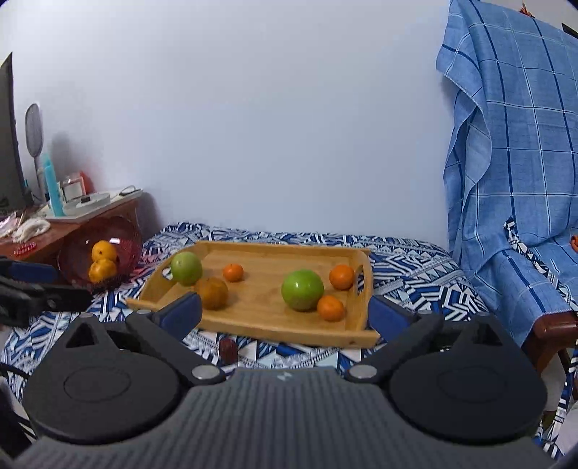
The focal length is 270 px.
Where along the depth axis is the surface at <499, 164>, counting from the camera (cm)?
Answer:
I'd estimate 46.8 cm.
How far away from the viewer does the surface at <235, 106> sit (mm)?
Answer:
679 mm or so.
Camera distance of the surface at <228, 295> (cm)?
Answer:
Maybe 42.0 cm.
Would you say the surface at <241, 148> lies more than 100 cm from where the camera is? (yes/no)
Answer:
no
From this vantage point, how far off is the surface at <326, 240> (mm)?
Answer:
674 mm, roughly.
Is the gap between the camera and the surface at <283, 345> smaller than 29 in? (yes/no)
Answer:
yes
